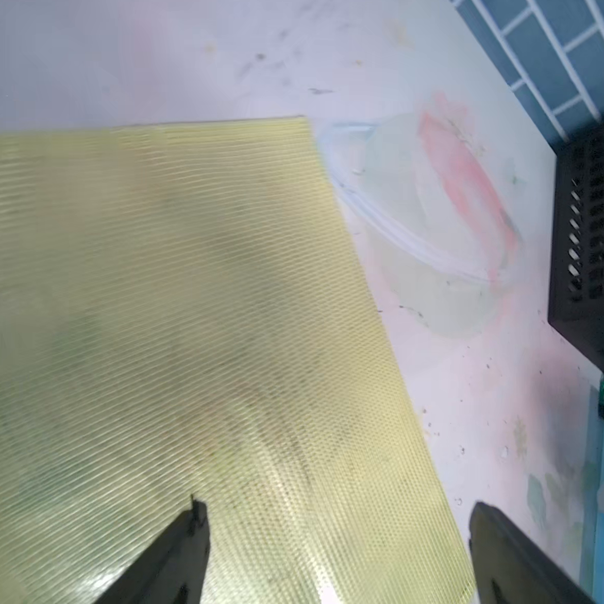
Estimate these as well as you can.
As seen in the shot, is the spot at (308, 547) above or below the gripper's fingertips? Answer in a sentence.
In the shot, the spot at (308, 547) is below the gripper's fingertips.
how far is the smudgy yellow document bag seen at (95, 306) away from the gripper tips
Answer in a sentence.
The smudgy yellow document bag seen at (95, 306) lies roughly 13.6 centimetres from the fingertips.
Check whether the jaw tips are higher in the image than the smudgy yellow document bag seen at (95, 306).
No.
